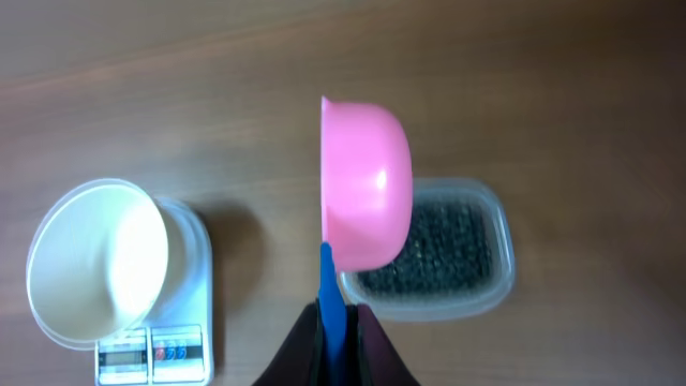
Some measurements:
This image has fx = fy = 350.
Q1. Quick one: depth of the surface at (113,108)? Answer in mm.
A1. 535 mm.

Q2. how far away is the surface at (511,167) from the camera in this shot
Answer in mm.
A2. 402 mm.

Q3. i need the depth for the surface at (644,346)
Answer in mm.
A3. 338 mm.

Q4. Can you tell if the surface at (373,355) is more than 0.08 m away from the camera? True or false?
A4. False.

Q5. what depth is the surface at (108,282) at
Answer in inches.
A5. 16.4 in.

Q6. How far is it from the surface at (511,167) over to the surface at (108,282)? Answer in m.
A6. 0.499 m.

